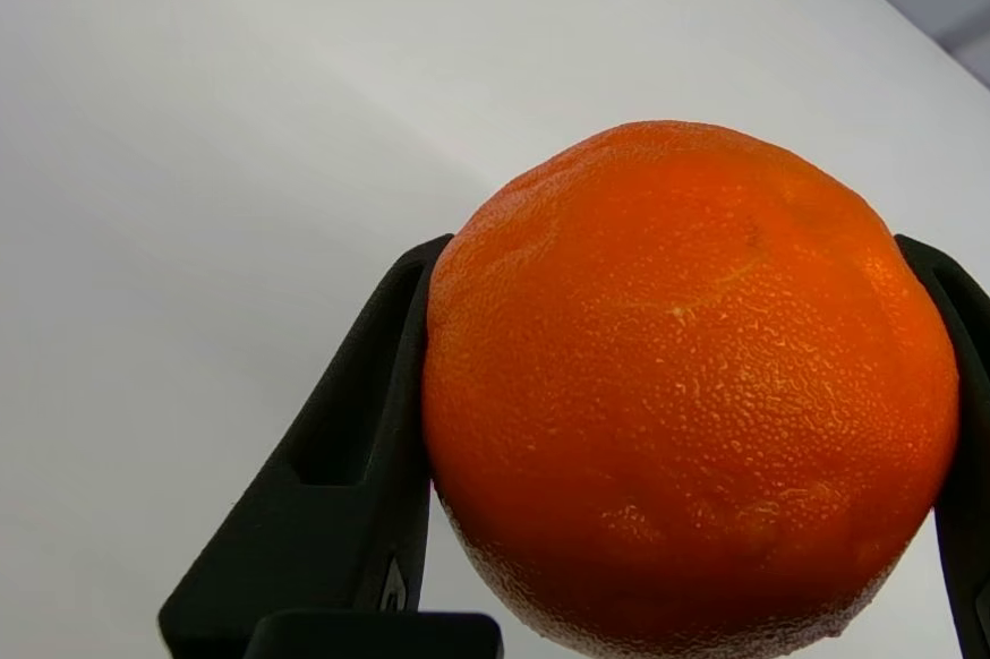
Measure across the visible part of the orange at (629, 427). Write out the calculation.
Physical size ≈ 6.4 cm
Edge pixels: (450, 517), (917, 283)
Apparent size = √((917 - 450)² + (517 - 283)²) = 522 px
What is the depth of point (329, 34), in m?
0.25
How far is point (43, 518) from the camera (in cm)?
21.7
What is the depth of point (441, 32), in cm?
25.5
